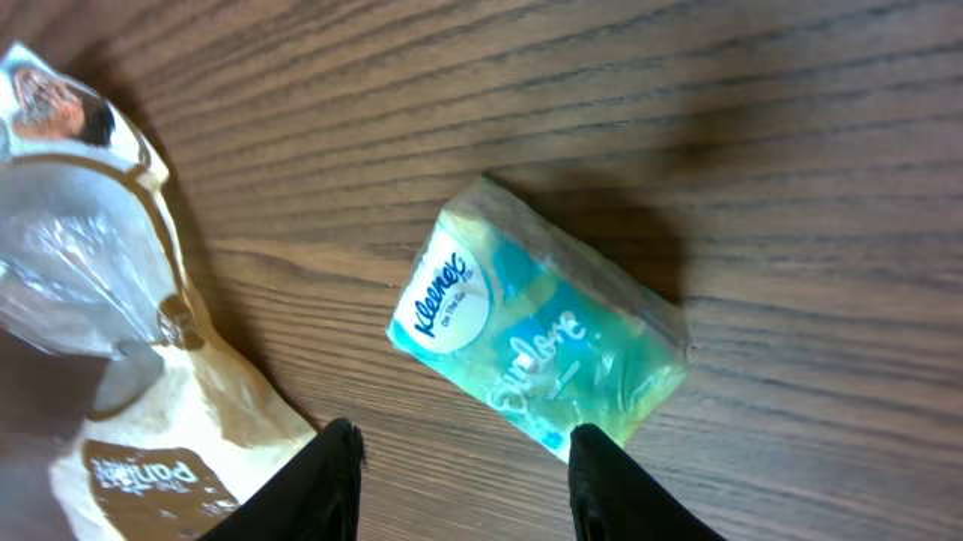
**Is the TCP nearer the small teal packet @ (x=527, y=317) or the bag @ (x=188, y=435)?**
small teal packet

**Which way is the white label @ (x=443, y=308) from the fingertips, left or right, and how far, in millimeters?**
9 left

**In the wrist cam view, is the white label @ (x=443, y=308) up or down from where the gripper points, and by how much, in millimeters?**
7 up

